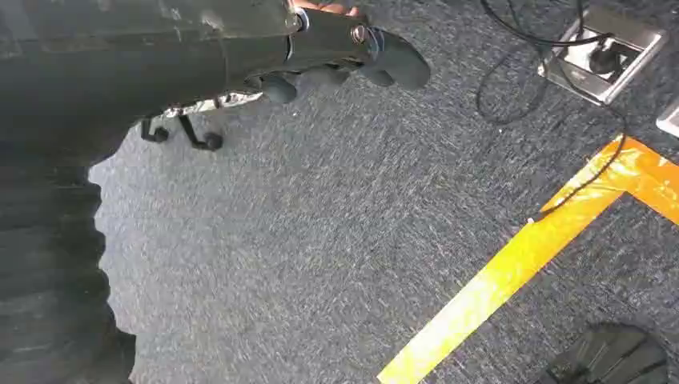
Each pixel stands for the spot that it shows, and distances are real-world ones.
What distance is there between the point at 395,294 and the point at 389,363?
142 millimetres

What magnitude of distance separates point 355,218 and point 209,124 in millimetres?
733

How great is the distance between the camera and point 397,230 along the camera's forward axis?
0.707 meters

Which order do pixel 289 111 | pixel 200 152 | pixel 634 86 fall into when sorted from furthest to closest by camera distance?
1. pixel 200 152
2. pixel 289 111
3. pixel 634 86

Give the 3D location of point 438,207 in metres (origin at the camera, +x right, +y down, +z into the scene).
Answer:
(0.178, 0.026, 0.657)

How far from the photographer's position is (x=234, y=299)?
100.5cm

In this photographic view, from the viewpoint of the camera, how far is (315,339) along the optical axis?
0.809 m

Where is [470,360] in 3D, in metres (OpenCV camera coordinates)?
(0.218, 0.292, 0.596)

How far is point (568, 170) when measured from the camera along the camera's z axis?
0.530 m

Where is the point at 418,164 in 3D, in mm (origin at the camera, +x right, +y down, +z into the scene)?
(147, -59, 693)

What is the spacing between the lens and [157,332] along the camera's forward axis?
4.106ft

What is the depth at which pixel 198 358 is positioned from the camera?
1081 mm

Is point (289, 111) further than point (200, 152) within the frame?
No

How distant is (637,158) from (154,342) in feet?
4.897

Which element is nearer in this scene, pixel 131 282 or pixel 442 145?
pixel 442 145

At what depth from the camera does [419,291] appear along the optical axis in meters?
0.664

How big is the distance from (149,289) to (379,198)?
3.576 ft

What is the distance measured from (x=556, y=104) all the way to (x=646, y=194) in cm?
18.2

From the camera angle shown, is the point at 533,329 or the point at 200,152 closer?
the point at 533,329

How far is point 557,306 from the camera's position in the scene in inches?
20.56

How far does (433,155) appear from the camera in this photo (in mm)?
675

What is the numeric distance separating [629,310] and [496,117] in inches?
13.85

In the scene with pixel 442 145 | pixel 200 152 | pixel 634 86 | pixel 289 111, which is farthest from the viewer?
pixel 200 152
